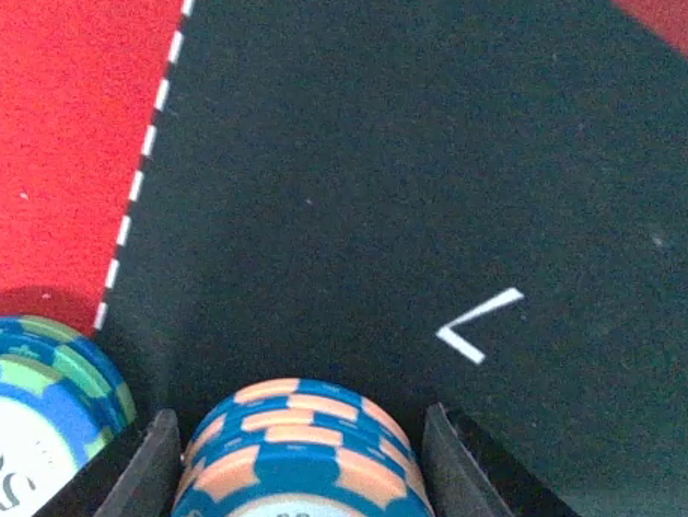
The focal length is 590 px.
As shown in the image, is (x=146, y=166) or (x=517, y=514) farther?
(x=146, y=166)

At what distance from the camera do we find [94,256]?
0.094 m

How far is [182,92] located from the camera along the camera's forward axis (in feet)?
0.291

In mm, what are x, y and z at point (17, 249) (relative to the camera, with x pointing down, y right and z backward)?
(-1, -55, -94)

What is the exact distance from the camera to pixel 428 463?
0.314 ft

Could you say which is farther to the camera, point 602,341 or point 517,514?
point 602,341

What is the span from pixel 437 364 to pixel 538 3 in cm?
5.6

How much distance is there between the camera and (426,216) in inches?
3.59

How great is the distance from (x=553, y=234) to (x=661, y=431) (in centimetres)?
3.6

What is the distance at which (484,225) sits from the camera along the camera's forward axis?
0.091 m

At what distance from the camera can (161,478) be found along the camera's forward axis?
0.277 ft

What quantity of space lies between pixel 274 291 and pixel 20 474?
1.92 inches

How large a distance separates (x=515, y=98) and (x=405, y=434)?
0.180 feet

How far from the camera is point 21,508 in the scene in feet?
0.293

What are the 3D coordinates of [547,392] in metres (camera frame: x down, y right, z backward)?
(0.021, 0.032, -0.096)

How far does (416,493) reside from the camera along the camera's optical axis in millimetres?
83

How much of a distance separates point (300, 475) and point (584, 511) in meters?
0.050

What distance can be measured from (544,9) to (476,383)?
0.057m

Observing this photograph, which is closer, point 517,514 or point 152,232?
point 517,514

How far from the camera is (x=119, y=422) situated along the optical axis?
3.60 inches

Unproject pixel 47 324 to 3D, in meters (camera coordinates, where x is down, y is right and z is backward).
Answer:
(0.011, -0.049, -0.094)
